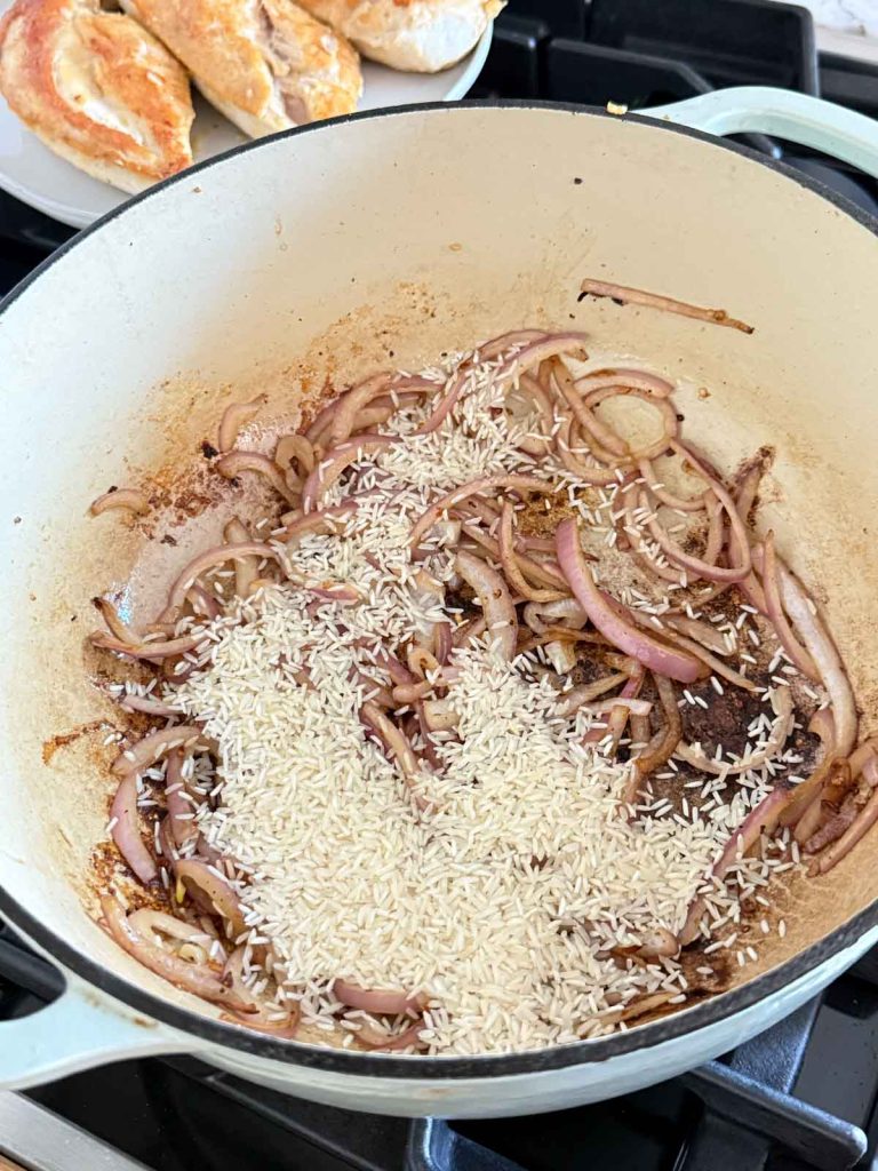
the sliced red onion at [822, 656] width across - 0.7 centimeters
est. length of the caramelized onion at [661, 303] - 5.5 centimeters
